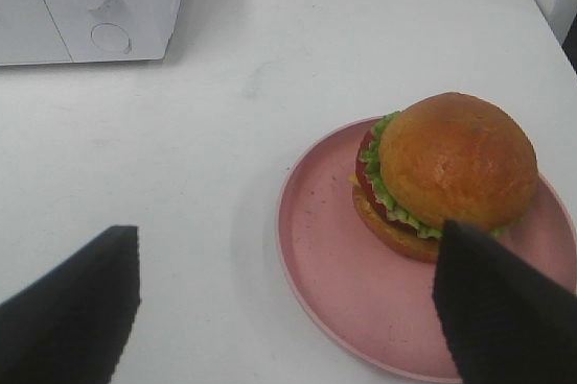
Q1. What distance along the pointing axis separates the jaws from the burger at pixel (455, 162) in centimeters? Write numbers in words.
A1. nineteen centimetres

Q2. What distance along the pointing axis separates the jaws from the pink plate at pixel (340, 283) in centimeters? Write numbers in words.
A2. twenty centimetres

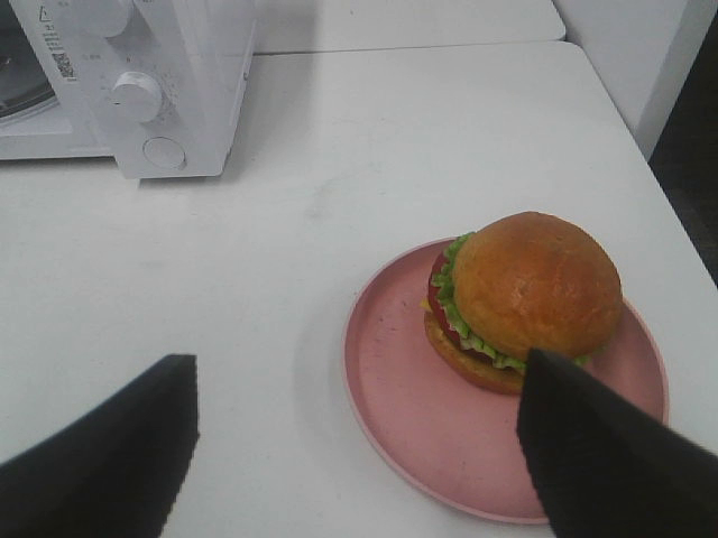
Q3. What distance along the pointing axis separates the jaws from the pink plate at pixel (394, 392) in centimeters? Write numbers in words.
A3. twenty-two centimetres

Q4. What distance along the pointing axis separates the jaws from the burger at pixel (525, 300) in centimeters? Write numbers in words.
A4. nineteen centimetres

